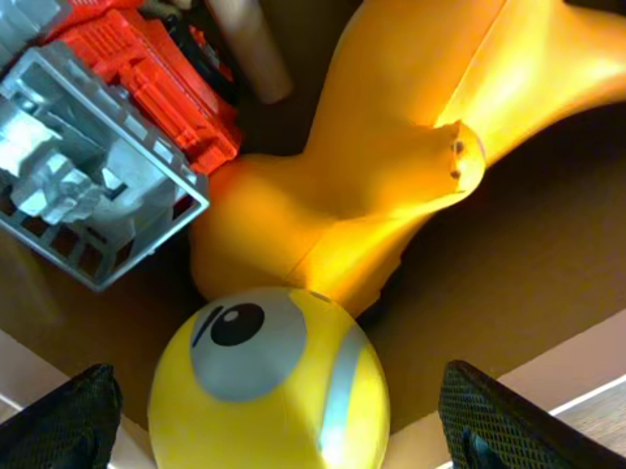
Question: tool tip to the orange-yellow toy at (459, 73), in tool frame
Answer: right 1.6 in / up 2.5 in / forward 1.2 in

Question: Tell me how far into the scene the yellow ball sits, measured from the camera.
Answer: 3.4 in

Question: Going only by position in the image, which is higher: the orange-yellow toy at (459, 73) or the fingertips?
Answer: the orange-yellow toy at (459, 73)

